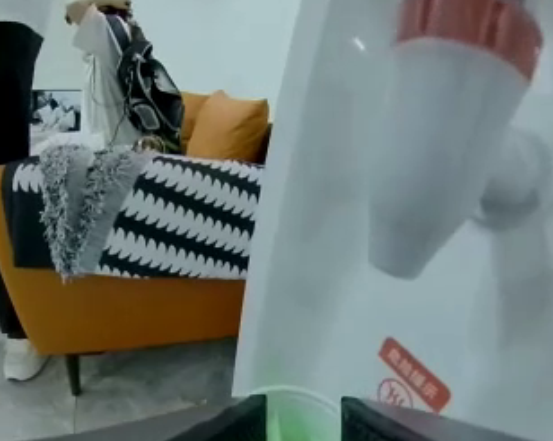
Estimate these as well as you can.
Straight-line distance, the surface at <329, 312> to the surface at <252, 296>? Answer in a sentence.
Measured point to point, the surface at <329, 312> and the surface at <252, 296> are 1.8 in apart.
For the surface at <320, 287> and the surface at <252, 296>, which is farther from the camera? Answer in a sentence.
Comparing how far the surface at <320, 287> and the surface at <252, 296> are from the camera, the farther is the surface at <252, 296>.
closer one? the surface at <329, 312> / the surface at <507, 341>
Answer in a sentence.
Of the surface at <507, 341> and the surface at <329, 312>, the one nearer the lens is the surface at <507, 341>.
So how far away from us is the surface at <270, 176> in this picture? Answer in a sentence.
The camera is separated from the surface at <270, 176> by 5.0 in.
